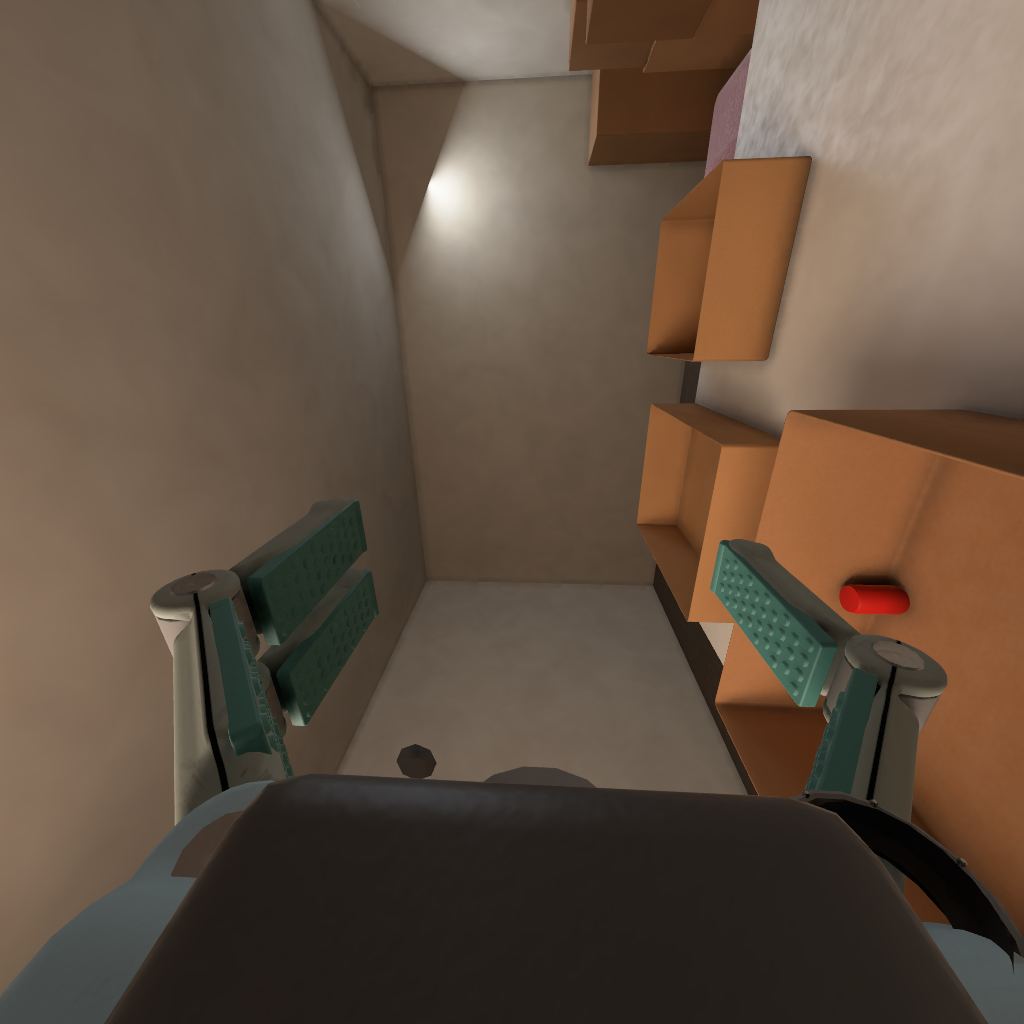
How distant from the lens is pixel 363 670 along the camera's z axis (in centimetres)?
300.3

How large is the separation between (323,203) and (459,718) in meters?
3.467

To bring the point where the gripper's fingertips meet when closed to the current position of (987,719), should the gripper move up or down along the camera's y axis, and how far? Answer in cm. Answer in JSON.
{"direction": "down", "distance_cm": 23.8}

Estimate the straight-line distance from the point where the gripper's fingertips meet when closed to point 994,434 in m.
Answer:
0.546

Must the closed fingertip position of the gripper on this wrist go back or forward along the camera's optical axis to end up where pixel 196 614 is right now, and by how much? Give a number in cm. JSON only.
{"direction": "back", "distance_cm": 5.7}

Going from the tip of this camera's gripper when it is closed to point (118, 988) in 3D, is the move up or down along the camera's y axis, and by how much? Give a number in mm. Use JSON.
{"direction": "down", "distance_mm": 16}

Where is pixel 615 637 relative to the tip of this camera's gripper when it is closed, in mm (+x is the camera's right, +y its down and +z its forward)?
(956, 1152, 3628)

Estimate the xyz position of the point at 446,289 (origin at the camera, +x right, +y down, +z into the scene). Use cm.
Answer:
(-56.8, -193.0, 350.0)

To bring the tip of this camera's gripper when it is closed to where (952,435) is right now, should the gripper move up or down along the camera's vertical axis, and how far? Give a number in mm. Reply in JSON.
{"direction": "up", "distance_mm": 93}

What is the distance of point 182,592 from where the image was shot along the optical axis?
79 mm

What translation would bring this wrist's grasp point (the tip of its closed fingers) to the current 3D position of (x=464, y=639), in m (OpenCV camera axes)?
(-0.451, 1.171, 3.631)

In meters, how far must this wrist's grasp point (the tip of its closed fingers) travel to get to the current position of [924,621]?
0.750

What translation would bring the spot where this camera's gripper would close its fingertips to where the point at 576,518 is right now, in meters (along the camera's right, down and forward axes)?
(0.674, 0.051, 4.140)

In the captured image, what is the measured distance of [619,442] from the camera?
12.880 ft

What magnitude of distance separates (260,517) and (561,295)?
2.935 metres

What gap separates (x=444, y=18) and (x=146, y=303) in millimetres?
2594

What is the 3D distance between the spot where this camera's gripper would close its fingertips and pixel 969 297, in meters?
0.770

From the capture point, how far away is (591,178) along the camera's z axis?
3134 mm

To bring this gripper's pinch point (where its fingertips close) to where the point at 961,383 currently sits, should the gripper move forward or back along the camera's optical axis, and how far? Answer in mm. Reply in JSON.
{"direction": "forward", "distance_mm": 405}

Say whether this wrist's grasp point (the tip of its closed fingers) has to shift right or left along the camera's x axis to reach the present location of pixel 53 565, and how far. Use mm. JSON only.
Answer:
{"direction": "left", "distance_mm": 1225}
